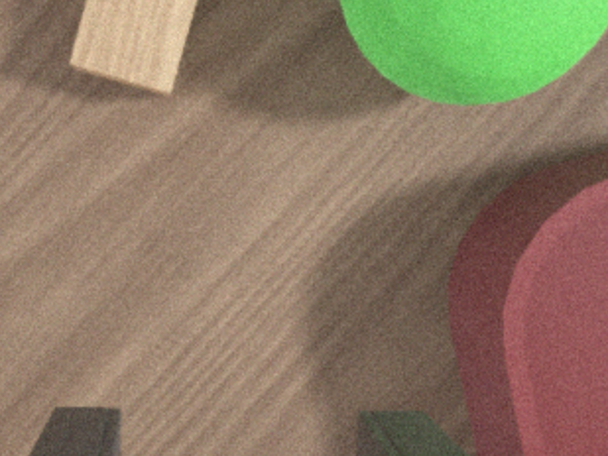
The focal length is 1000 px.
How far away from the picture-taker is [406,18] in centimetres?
25.0

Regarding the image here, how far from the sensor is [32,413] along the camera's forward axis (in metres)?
0.300

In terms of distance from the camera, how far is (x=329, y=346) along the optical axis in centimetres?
31.4

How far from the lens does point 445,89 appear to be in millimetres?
263
